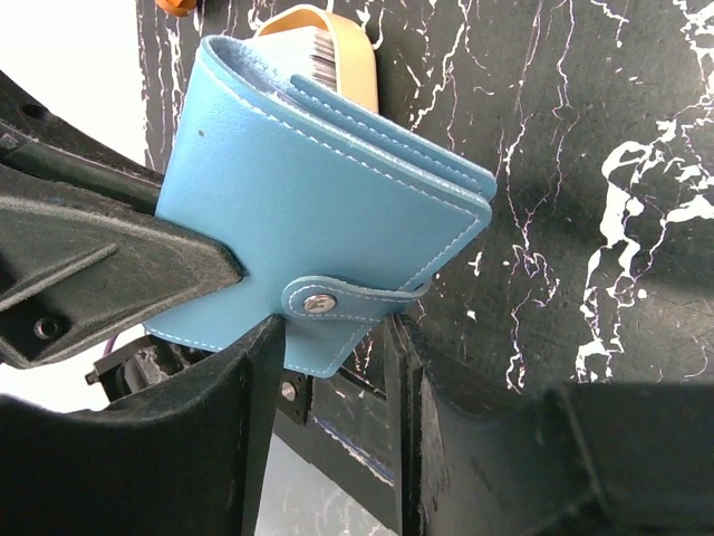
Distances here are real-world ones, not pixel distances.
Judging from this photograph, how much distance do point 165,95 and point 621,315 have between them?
20.64 inches

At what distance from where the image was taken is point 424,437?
0.088 meters

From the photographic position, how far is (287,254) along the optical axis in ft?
0.394

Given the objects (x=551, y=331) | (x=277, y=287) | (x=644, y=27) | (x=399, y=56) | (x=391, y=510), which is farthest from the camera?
(x=391, y=510)

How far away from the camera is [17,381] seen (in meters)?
0.598

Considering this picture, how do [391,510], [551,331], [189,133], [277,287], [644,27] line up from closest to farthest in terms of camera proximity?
[189,133]
[277,287]
[644,27]
[551,331]
[391,510]

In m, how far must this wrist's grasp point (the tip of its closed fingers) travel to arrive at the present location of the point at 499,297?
0.154

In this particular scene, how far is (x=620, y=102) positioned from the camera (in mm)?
208

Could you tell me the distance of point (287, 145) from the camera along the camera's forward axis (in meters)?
0.096

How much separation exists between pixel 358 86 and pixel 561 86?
0.396 ft

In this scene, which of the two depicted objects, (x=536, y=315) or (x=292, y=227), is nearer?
(x=292, y=227)

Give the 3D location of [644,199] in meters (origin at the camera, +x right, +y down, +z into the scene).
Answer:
(0.137, -0.035, 0.208)

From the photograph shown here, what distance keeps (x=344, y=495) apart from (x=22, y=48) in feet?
1.948

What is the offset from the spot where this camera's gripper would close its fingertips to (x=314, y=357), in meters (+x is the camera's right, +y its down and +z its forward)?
(-0.008, 0.014, 0.009)

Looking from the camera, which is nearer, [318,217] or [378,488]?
[318,217]

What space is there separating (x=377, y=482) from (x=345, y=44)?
1.135 feet

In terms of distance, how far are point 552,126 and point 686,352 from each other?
0.130m

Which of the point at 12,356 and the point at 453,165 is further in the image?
the point at 12,356

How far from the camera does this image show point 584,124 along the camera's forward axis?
220 millimetres

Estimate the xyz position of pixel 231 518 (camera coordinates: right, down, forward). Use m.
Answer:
(-0.024, 0.047, 0.083)

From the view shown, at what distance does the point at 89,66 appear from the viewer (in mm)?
533

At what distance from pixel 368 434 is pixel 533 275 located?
213 millimetres

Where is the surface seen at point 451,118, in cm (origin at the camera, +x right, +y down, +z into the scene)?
(5.8, -9.5, 27.0)

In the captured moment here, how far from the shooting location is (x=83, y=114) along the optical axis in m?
0.543

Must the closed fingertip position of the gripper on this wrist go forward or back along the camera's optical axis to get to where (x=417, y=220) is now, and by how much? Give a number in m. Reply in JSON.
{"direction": "back", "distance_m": 0.040}

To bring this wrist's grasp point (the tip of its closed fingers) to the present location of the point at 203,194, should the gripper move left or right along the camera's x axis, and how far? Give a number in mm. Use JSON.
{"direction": "left", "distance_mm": 31}

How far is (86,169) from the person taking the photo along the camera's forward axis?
0.129 metres
